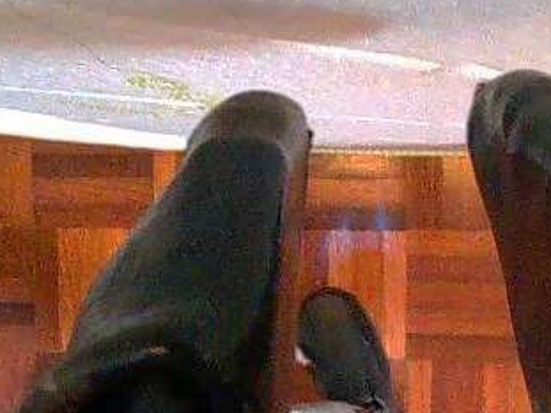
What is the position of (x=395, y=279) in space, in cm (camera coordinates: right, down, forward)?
(11.7, 7.0, 68.8)

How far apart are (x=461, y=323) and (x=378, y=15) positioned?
1.916ft

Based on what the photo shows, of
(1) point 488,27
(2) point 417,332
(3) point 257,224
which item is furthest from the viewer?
(2) point 417,332

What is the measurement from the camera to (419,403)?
2.285ft

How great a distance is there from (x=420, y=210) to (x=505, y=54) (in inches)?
21.06

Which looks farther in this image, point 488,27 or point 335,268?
point 335,268

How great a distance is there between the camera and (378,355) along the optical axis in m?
0.694

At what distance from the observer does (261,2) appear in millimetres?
122

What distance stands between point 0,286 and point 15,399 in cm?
11.7

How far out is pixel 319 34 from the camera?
0.469 feet

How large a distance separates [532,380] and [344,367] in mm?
614

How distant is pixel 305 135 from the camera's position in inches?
3.99

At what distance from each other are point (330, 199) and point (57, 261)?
0.915 feet

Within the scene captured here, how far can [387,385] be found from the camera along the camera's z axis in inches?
27.12

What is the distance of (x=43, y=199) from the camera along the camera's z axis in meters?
0.752

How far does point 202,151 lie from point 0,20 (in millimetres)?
77

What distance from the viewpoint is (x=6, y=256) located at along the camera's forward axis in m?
0.767

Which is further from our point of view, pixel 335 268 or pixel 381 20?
pixel 335 268

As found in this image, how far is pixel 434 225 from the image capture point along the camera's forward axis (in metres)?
0.673

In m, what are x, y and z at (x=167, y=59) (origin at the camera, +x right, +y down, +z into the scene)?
(-0.024, -0.034, 0.171)

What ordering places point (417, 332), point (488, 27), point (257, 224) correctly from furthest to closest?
point (417, 332), point (488, 27), point (257, 224)

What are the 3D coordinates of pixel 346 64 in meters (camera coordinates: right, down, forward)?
(0.017, -0.034, 0.169)

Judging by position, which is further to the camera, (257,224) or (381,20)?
(381,20)
